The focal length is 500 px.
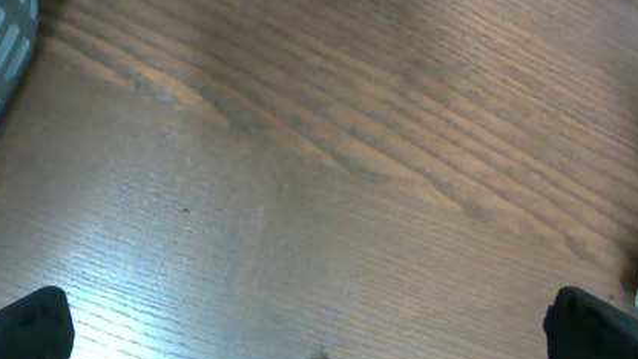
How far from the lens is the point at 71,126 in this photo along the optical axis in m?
0.274

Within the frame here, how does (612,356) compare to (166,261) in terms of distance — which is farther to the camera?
(166,261)

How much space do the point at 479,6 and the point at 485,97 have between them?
0.062 m

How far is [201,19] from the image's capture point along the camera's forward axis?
0.951 feet

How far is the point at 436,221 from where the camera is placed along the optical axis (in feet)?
1.078

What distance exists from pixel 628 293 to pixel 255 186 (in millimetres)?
277

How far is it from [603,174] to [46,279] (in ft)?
1.207

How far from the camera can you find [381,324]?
32.0 centimetres

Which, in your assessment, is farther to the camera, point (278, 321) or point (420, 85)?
point (420, 85)

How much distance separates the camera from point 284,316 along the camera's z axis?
0.305m

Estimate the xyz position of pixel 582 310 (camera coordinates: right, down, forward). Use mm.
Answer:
(44, 22, 86)

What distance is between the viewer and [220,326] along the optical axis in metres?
0.296

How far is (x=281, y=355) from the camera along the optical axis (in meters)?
0.305

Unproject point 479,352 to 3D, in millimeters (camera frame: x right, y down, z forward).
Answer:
(104, 112, 337)

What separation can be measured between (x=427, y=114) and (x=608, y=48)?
153 millimetres

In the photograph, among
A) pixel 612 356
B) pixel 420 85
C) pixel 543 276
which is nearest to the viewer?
pixel 612 356

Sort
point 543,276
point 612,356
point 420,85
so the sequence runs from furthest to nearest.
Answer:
point 543,276 → point 420,85 → point 612,356

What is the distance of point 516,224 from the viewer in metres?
0.343

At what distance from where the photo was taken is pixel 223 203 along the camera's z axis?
11.62 inches

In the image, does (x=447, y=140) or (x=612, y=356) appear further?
(x=447, y=140)

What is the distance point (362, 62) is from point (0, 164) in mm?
218

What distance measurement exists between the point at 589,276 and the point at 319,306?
0.638 feet

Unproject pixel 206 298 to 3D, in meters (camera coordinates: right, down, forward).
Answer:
(-0.066, 0.069, 0.294)
